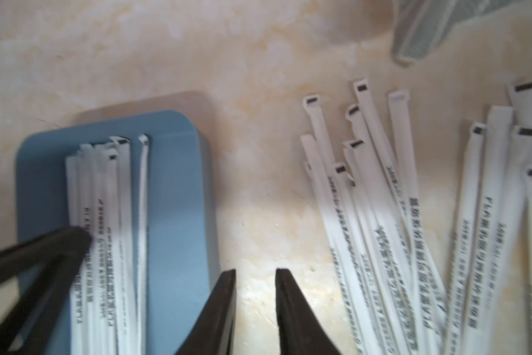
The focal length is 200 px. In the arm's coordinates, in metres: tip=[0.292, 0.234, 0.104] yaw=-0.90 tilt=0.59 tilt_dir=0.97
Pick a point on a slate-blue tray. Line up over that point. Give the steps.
Slate-blue tray: at (182, 252)
Where the gripper would land: (270, 243)
Error right in the image ≈ -0.086 m
Error up in the image ≈ -0.012 m
Image right, in the arm's axes = (cos(yaw), sin(yaw)) = (cos(-0.90), sin(-0.90)) = (0.622, -0.783)
Image up, in the arm's axes = (-sin(yaw), cos(yaw)) = (0.783, 0.622)
Move = error right × image right + error up × image up = -0.086 × (0.622, -0.783) + (-0.012) × (0.783, 0.622) = (-0.063, 0.060) m
New position = tip + move = (0.292, 0.234) + (-0.063, 0.060) = (0.229, 0.294) m
Length of the move = √((-0.063)² + 0.060²) = 0.087 m
Already lined up (within 0.02 m)? 0.087 ≥ 0.02, so no
